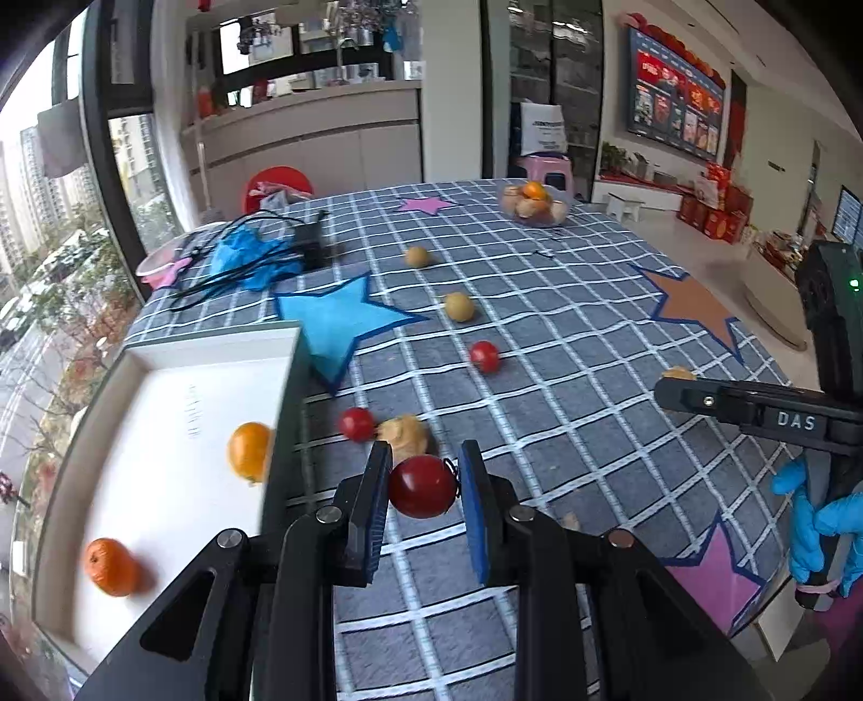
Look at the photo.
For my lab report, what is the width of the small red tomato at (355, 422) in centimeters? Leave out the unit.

2.2

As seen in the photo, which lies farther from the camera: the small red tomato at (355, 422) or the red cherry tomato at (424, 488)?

small red tomato

